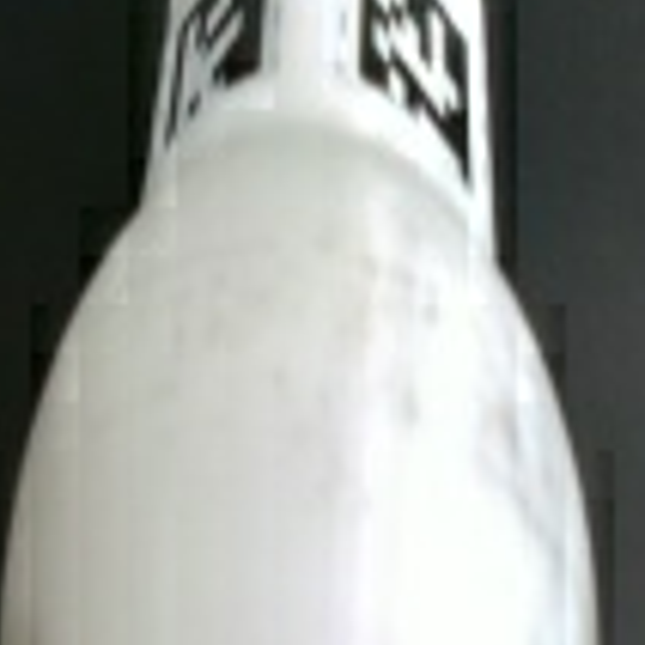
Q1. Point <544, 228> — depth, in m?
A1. 0.155 m

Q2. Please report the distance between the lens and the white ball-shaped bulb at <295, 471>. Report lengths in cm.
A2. 7.7 cm

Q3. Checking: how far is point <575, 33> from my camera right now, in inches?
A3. 6.6 in

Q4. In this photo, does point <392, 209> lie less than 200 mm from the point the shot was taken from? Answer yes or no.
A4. Yes

